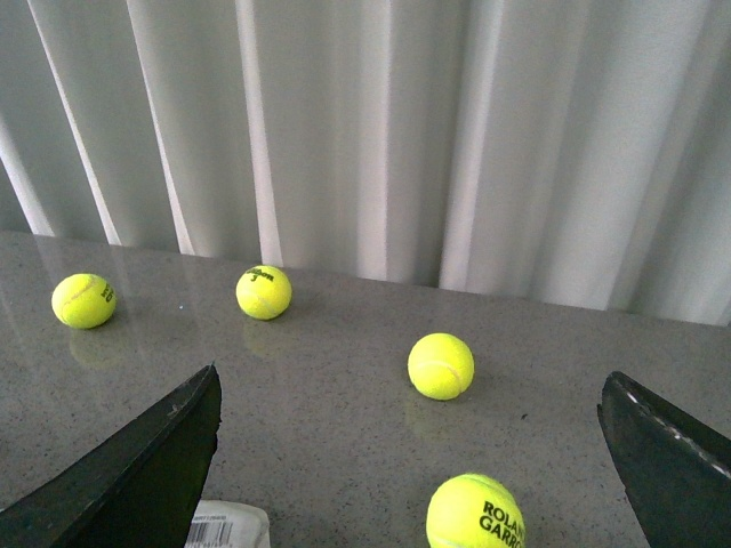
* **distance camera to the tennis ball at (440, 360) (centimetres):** 44.6
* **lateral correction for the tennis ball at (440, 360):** right
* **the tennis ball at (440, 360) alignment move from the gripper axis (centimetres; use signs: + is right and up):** [6.4, -22.2]
